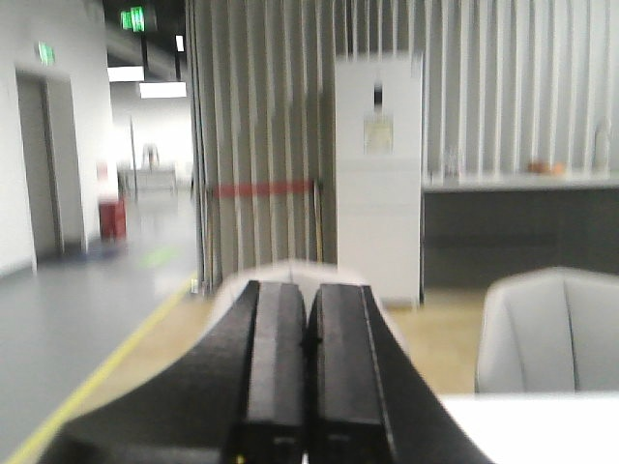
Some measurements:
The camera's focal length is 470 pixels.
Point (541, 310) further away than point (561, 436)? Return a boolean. True
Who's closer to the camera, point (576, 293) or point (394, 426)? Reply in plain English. Of point (576, 293) and point (394, 426), the one in front from the camera's view is point (394, 426).
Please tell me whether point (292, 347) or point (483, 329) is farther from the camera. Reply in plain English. Of the pair point (292, 347) and point (483, 329), the one farther out is point (483, 329).
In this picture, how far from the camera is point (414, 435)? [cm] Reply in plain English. From where the picture was taken, point (414, 435) is about 6.8 centimetres away.
